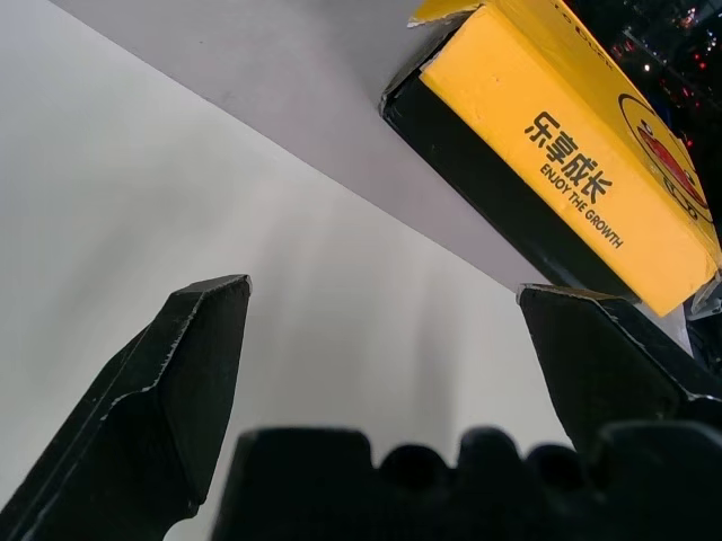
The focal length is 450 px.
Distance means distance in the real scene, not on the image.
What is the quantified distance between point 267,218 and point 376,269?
52 mm

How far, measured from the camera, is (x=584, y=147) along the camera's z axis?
8.05 inches

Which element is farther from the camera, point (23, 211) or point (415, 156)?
point (415, 156)

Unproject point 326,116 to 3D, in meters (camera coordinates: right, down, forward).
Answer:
(-0.015, -0.078, 0.226)

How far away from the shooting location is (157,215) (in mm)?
146

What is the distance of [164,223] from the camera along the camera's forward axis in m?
0.146

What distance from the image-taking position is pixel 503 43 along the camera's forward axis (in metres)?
0.187

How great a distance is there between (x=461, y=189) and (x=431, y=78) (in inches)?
2.53

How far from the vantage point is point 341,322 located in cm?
16.6

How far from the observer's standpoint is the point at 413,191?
0.791ft

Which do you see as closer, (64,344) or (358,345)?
(64,344)

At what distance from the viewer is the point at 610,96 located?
0.234 m

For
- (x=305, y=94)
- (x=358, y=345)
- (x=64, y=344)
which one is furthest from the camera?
(x=305, y=94)

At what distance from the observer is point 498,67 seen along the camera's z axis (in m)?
0.191

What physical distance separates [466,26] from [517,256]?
5.46 inches

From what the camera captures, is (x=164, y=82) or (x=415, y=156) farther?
(x=415, y=156)

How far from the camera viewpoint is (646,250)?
8.86 inches

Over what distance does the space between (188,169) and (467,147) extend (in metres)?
0.130

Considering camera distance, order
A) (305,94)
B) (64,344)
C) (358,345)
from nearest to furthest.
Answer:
(64,344) < (358,345) < (305,94)

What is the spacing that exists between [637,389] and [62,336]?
12.9cm

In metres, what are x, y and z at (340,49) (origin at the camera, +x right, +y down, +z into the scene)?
(-0.009, -0.129, 0.259)

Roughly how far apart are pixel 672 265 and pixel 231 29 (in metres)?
0.250

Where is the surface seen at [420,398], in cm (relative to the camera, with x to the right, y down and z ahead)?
(2.4, 4.9, 17.0)
